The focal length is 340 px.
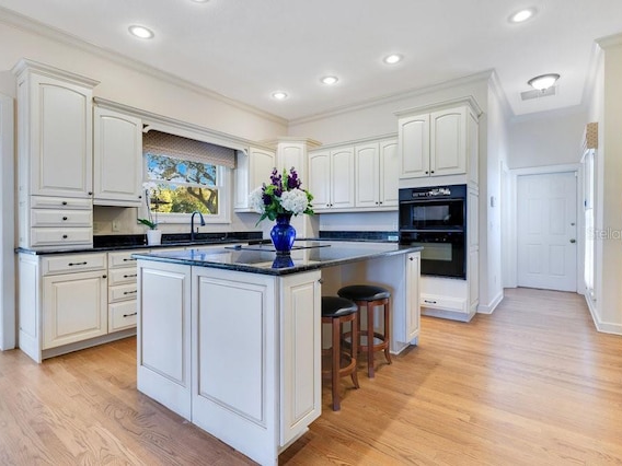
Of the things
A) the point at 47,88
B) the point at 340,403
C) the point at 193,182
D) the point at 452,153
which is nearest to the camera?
the point at 340,403

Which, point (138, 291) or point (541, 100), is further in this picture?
point (541, 100)

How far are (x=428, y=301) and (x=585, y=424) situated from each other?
2188mm

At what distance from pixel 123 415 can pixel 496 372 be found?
251 centimetres

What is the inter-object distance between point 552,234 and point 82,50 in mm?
7019

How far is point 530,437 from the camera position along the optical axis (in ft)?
5.75

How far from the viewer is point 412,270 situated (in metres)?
2.90

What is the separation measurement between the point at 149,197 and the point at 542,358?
13.9 ft

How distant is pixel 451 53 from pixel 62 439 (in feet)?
14.6

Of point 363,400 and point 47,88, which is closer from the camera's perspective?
point 363,400

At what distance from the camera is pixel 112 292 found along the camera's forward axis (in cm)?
307

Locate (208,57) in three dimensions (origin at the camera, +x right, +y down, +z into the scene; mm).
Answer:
(-1112, -1906, 3647)

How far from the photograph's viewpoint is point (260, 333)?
4.98 feet

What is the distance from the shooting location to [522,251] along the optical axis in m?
6.05

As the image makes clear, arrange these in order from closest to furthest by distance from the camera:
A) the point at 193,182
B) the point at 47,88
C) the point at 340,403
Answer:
the point at 340,403 → the point at 47,88 → the point at 193,182

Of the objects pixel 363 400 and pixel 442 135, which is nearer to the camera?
pixel 363 400

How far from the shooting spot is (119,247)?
3.11m

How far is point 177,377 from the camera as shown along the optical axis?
6.26 ft

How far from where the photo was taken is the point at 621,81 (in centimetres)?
329

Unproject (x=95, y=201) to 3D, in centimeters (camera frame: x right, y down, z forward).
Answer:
(-202, -29, 314)

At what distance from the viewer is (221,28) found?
3.12 metres

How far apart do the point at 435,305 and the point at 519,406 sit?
6.40 ft

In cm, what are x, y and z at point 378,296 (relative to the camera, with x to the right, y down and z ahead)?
(49, 47, 250)
